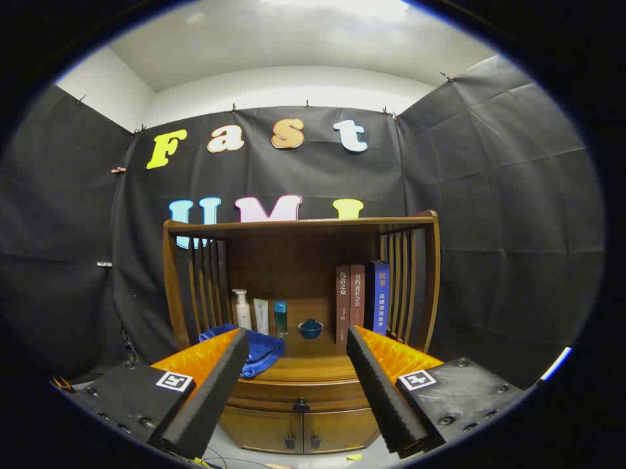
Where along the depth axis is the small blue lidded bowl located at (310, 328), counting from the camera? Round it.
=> 57 cm.
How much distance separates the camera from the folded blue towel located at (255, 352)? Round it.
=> Around 40 cm.
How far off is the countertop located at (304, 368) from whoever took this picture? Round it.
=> Around 41 cm.
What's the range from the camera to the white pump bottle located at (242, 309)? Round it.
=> Roughly 58 cm.
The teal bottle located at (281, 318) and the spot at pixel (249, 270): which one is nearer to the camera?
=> Pretty sure it's the teal bottle located at (281, 318).
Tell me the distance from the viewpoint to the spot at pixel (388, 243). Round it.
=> It's roughly 62 cm from the lens.
